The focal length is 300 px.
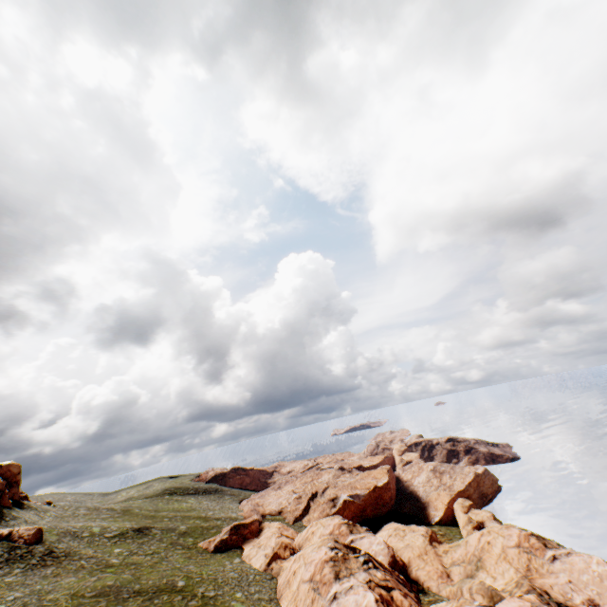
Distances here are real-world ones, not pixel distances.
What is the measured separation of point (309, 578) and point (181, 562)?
2130 cm

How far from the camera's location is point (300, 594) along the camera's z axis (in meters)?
32.2

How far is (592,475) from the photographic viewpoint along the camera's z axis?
77438mm

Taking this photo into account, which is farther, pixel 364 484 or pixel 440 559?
pixel 364 484

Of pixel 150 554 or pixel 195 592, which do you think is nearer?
pixel 195 592

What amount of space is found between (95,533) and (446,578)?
51.8 m

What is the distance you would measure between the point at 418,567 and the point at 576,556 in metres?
18.9

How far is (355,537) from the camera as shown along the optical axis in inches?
1775

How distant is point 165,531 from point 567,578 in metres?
57.9

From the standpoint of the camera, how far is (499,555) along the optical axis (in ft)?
133

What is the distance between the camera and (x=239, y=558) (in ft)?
153

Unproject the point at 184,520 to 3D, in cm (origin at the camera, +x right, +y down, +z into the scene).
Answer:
(-2362, 4300, 6022)

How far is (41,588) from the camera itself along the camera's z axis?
3228cm

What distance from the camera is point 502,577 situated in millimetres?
37625

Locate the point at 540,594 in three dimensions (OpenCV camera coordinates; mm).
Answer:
(26071, 32027, 33438)

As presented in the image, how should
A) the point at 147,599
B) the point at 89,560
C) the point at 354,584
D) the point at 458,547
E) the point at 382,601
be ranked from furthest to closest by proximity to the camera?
the point at 458,547
the point at 89,560
the point at 147,599
the point at 354,584
the point at 382,601

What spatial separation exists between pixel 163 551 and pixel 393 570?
33.3 m

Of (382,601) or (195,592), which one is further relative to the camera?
(195,592)

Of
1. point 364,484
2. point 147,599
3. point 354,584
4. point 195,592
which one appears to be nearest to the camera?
point 354,584

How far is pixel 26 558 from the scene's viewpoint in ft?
122

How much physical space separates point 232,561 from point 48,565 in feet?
74.8

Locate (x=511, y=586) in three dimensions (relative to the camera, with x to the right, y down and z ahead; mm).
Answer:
(24201, 32911, 35281)

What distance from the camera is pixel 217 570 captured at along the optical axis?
3984 cm
